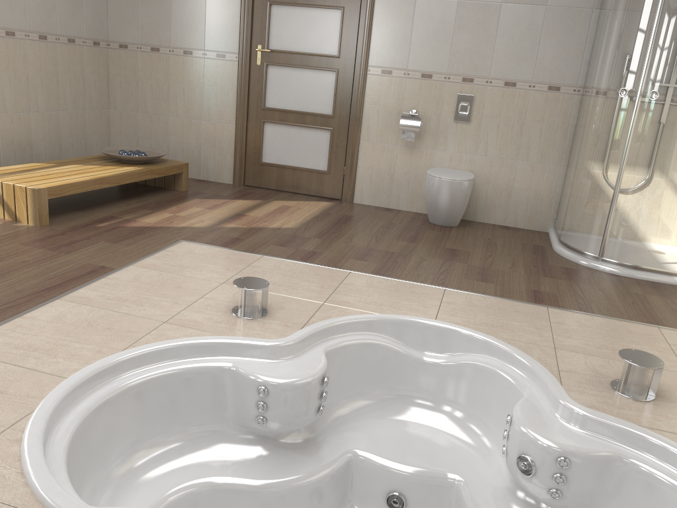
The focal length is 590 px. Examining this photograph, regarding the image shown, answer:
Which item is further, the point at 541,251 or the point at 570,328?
the point at 541,251

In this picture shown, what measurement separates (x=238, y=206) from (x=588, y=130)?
2414mm

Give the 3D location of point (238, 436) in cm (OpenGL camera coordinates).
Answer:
(-37, -68, -219)

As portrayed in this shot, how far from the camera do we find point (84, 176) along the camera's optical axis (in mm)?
3710

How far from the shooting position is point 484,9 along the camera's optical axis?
163 inches

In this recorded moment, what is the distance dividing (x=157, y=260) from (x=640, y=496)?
2.31 m

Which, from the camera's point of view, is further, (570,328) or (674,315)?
(674,315)

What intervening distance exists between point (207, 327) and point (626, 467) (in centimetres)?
152

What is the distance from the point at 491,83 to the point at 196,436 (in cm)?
328

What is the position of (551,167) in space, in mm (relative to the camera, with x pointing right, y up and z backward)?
(1560, 633, -4303)

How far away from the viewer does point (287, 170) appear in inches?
192

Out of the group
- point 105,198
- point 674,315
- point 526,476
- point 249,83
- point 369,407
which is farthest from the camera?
point 249,83

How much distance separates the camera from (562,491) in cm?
186

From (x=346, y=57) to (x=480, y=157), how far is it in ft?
4.22

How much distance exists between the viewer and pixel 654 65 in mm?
3248

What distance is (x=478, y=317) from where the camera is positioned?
105 inches

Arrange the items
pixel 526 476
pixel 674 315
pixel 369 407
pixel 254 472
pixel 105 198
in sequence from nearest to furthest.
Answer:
1. pixel 526 476
2. pixel 254 472
3. pixel 369 407
4. pixel 674 315
5. pixel 105 198

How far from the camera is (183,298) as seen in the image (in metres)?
2.54

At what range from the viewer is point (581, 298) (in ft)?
9.98

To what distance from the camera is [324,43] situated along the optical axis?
14.9 ft

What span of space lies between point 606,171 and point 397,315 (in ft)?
6.05

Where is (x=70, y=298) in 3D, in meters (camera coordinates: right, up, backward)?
(-1.11, -0.18, -2.42)

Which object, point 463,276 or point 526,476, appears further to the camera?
point 463,276
